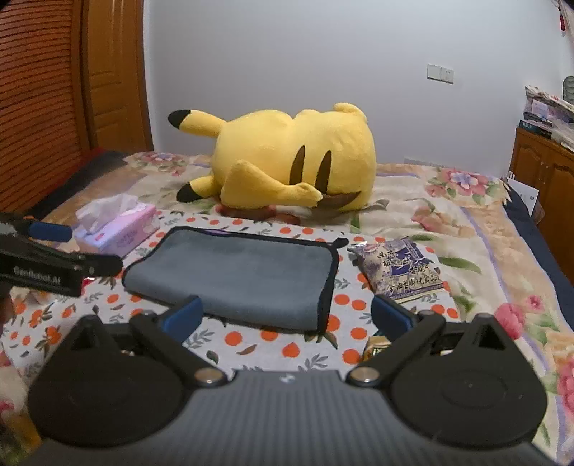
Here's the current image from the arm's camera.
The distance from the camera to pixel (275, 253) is 417 mm.
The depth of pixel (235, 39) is 1299 mm.
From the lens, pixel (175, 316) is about 99 mm away.
